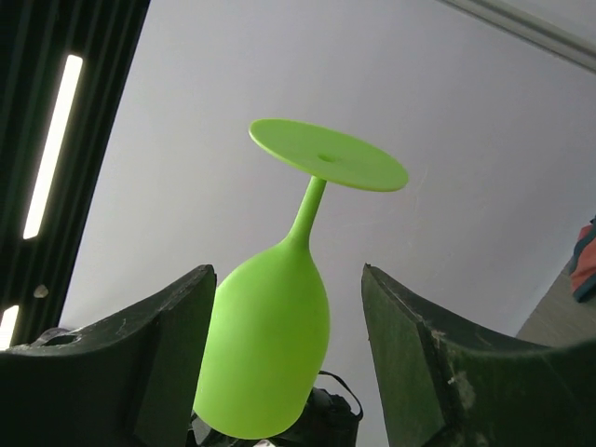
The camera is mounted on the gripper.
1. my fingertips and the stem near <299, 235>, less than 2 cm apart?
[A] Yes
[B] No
B
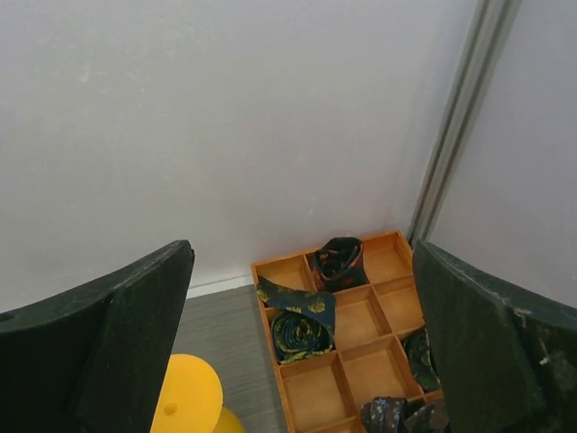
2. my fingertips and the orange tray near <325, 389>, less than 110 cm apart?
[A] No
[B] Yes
B
